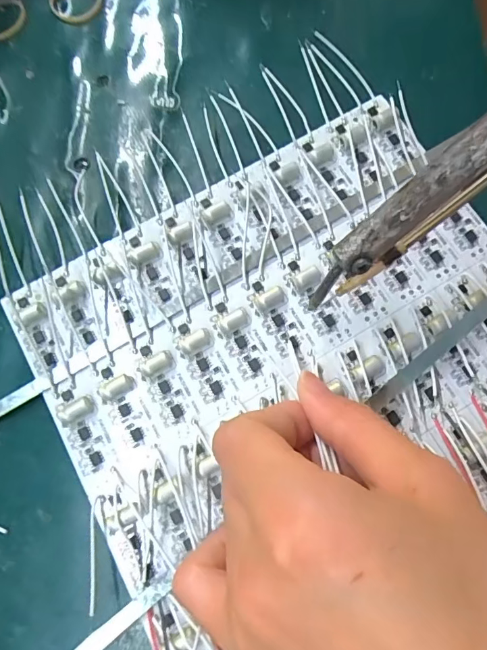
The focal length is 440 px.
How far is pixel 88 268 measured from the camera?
0.659ft

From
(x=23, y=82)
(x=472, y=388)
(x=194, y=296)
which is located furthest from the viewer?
(x=23, y=82)

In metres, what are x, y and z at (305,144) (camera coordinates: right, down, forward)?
(0.030, -0.084, 0.204)

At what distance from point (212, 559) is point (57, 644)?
0.070 m

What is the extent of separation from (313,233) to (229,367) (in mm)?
69

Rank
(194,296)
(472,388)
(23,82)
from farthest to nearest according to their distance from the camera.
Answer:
(23,82) > (194,296) > (472,388)

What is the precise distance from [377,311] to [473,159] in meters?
0.070

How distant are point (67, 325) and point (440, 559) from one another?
164mm

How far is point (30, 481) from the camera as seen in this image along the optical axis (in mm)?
181

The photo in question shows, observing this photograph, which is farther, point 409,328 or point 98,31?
point 98,31

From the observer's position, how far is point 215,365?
0.599 ft

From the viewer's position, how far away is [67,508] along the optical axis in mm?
175

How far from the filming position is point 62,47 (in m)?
0.254

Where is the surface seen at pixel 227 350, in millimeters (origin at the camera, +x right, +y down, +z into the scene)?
(-6, 11, 184)

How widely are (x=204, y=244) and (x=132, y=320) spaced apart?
0.149 ft

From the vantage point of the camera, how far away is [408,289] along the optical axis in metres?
0.180

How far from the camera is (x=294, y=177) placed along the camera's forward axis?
0.200 m

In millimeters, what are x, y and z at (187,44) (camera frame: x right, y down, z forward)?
(-28, -148, 238)

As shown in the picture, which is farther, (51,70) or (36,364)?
(51,70)

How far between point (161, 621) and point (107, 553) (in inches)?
1.21

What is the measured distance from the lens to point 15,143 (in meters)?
0.236

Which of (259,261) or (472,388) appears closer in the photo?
(472,388)

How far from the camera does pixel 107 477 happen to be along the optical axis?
17.5 cm
